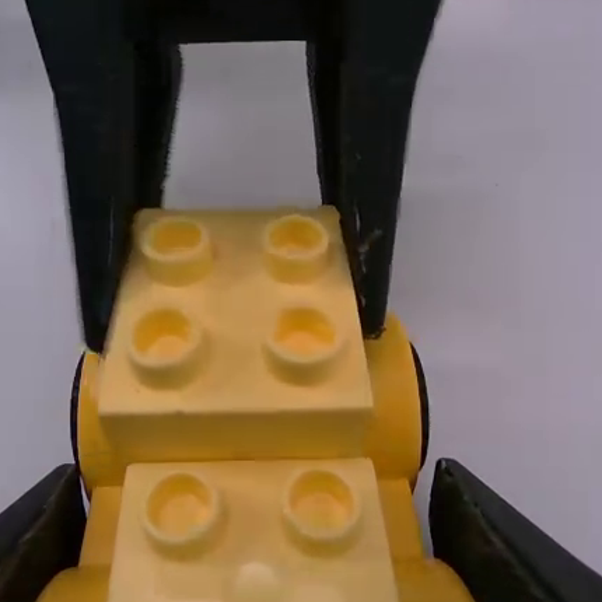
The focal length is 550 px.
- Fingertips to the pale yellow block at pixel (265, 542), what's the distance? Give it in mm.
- It's 33 mm.
